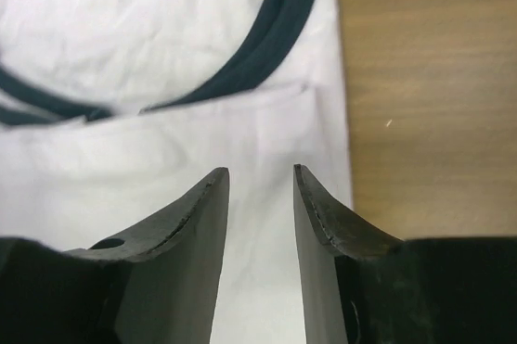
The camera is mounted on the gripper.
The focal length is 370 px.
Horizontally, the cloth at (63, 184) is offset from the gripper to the left.
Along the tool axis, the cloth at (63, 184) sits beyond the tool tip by 4.1 centimeters.
